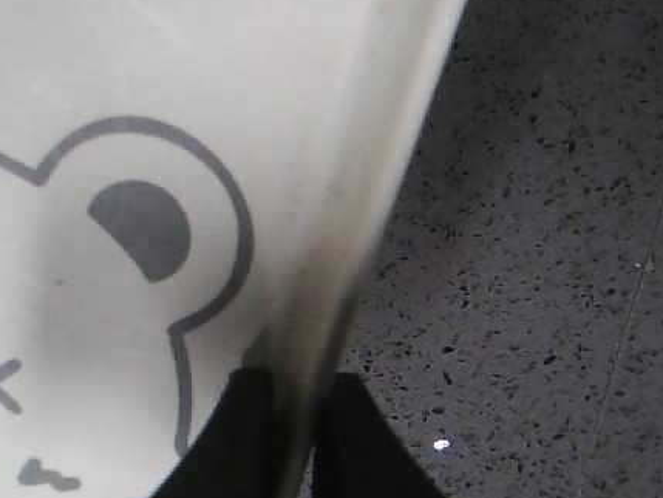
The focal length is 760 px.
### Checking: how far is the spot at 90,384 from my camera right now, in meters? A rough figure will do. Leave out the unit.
0.13

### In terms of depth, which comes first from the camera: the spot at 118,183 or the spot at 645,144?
spot at 118,183

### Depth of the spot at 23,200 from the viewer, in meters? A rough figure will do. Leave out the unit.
0.12

